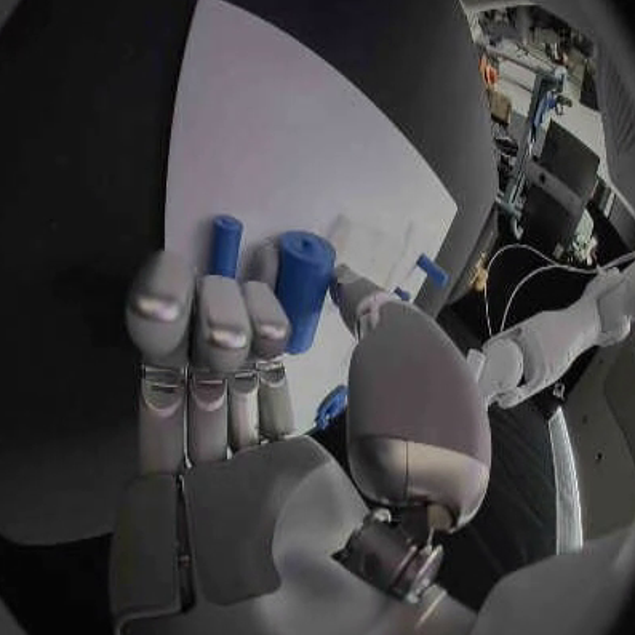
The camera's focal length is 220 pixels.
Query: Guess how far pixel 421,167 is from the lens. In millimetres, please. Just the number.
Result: 172
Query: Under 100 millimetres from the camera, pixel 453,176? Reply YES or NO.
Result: NO
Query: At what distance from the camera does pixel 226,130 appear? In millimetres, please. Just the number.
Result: 73
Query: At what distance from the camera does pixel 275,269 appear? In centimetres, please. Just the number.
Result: 11.9
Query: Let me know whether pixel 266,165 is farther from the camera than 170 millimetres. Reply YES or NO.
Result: NO
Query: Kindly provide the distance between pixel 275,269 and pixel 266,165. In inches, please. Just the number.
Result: 1.8
